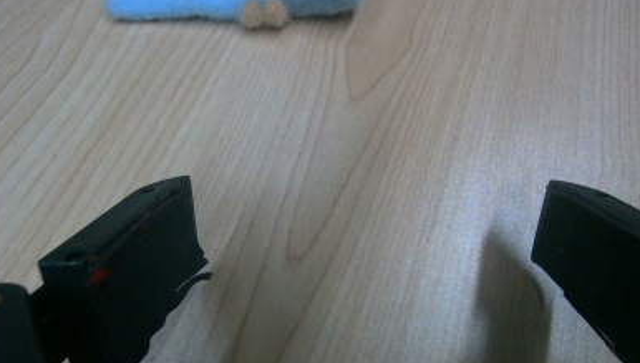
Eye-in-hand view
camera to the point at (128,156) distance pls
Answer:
122 millimeters
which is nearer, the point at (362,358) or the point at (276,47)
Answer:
The point at (362,358)
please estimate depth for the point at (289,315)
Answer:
98 millimeters
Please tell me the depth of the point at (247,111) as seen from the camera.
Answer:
126 millimeters
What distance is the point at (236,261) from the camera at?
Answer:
105 millimeters
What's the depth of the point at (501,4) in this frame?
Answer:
140 millimeters
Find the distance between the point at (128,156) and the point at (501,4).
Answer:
151 millimeters
